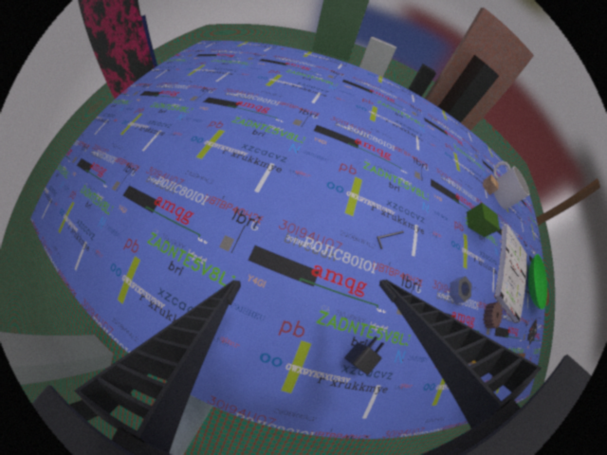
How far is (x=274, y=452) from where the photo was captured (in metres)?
0.612

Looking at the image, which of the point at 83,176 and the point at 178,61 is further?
the point at 178,61

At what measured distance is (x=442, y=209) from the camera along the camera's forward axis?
0.315m

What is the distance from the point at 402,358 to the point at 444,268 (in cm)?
15.9

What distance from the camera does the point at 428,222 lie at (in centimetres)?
29.7

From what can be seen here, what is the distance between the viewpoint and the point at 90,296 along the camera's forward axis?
6.59 inches

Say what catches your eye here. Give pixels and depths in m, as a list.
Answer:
- hex key [387,235]: 0.271 m
- nut [456,289]: 0.243 m
- block [483,220]: 0.275 m
- mug [510,187]: 0.324 m
- book [508,278]: 0.271 m
- charger [364,356]: 0.178 m

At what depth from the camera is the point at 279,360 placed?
195 millimetres

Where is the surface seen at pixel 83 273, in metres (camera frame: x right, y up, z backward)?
(-0.348, -0.073, -0.175)

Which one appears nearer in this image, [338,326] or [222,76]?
[338,326]

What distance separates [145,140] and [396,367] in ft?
1.837

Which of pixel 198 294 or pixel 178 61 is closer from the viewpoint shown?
pixel 198 294

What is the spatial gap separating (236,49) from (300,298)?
738 mm

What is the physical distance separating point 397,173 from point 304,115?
0.673ft

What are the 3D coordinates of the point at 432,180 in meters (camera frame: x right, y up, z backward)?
(0.259, 0.094, -0.338)

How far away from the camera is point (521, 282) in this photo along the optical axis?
27.4 centimetres

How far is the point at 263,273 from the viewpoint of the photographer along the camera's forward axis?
9.08 inches

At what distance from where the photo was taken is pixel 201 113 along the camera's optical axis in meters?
0.315
